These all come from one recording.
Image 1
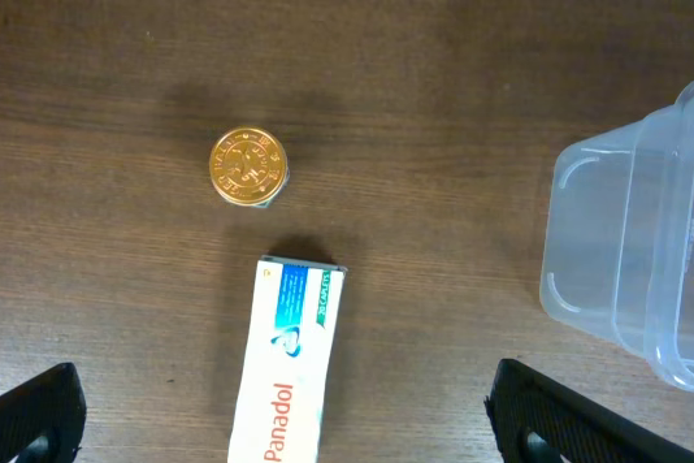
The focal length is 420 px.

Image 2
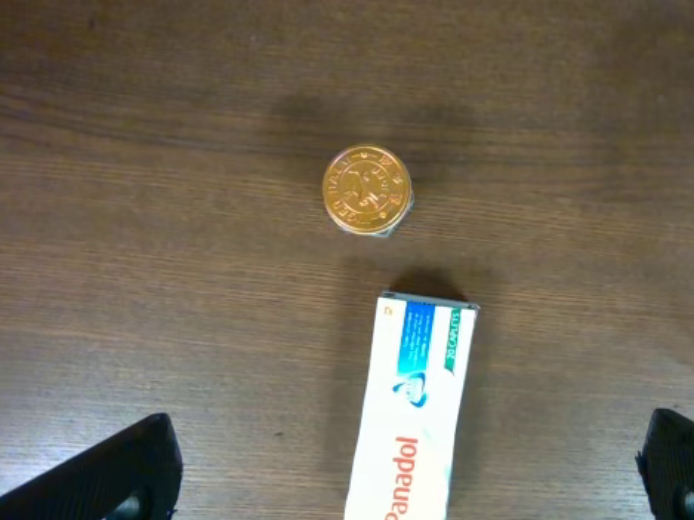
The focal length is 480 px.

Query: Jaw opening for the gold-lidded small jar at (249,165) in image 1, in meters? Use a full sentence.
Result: For the gold-lidded small jar at (249,165) in image 1, the width is 0.040 m.
